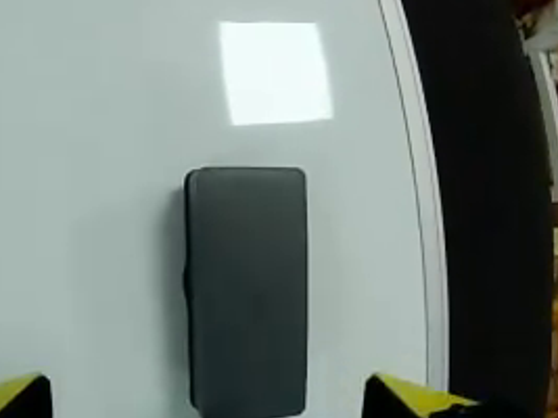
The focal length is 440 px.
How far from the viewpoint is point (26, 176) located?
18.3cm

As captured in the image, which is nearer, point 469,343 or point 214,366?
point 214,366

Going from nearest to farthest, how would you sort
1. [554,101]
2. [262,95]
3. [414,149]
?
[262,95], [414,149], [554,101]

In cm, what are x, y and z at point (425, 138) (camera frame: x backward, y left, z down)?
(-25.3, -8.9, -4.2)

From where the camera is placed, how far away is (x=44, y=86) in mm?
188

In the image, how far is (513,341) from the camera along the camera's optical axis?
27.2cm

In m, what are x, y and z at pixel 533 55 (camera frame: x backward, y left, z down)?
(-1.304, -0.925, -0.534)

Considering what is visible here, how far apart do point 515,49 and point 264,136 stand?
0.22 metres

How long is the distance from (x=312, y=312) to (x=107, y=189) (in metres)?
0.12

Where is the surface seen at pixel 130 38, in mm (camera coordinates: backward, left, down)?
(-203, 72, -88)

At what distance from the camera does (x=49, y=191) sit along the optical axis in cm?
18.7

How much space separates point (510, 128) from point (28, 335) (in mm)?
325

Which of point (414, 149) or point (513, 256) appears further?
point (513, 256)

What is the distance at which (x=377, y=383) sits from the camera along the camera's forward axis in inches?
3.94

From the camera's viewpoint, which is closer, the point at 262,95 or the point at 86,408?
the point at 86,408

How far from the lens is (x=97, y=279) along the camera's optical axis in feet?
0.63

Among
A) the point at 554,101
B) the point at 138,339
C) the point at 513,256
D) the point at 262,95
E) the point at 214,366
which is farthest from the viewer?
the point at 554,101

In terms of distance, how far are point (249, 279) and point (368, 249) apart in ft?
0.28

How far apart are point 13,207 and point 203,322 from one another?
106mm

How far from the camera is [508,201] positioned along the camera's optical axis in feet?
0.90

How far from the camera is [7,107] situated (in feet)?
0.60

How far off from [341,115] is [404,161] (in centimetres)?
4.6

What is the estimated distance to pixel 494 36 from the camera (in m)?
0.28
